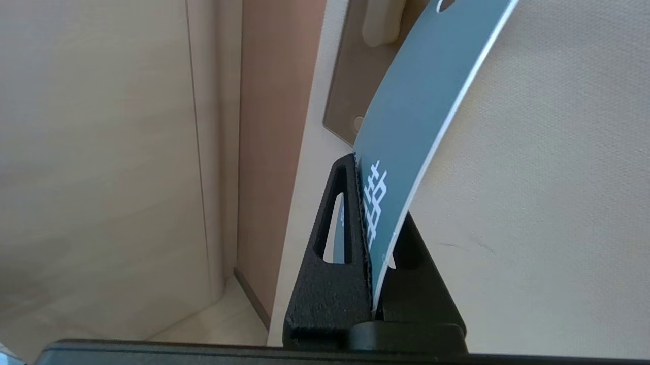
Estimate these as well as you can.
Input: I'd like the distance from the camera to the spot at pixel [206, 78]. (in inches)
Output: The camera is 21.9 in from the spot at pixel [206, 78].
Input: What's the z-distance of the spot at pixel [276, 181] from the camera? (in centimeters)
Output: Depth: 67.9 cm.
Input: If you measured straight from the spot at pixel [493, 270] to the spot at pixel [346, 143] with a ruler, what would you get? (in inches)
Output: That's roughly 5.7 in.
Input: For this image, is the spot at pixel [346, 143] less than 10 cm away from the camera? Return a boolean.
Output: False
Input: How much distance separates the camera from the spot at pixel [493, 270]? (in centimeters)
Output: I'd estimate 22.0 cm.
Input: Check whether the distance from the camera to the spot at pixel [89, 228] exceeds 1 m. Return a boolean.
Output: False
